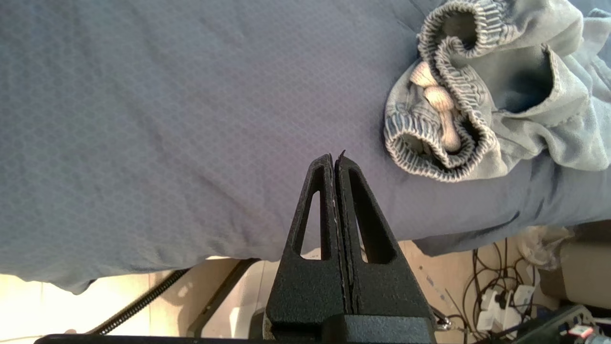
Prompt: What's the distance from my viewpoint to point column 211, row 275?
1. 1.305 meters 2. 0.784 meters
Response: 2. 0.784 meters

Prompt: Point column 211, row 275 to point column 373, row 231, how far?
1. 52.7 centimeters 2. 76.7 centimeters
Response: 2. 76.7 centimeters

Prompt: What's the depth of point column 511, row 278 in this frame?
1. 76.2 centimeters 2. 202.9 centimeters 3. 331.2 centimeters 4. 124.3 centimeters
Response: 4. 124.3 centimeters

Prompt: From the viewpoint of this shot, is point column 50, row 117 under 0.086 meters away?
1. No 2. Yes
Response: 1. No

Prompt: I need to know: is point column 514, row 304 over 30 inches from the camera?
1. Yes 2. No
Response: 1. Yes

